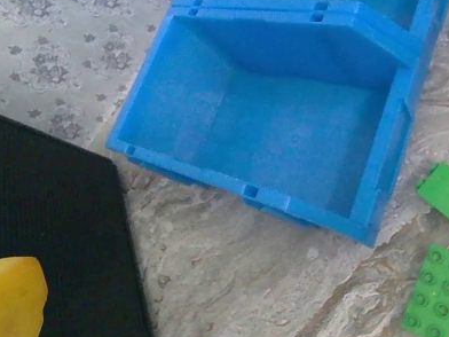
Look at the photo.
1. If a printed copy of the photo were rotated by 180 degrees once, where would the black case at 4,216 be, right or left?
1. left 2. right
2. right
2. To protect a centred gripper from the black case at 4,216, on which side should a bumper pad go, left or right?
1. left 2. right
1. left
